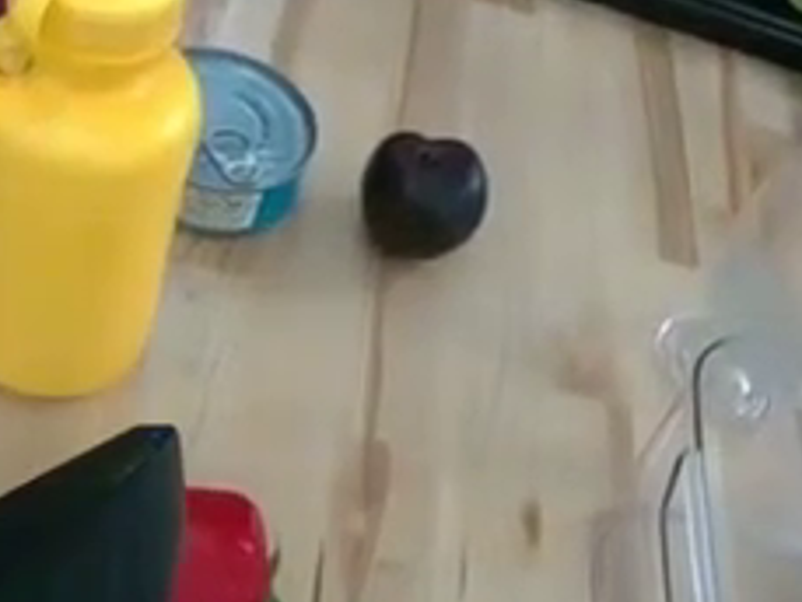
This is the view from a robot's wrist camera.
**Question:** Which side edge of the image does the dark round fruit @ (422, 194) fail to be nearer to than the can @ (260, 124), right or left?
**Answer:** Left.

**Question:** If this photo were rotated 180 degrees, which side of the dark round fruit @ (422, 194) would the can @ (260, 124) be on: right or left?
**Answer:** Right.

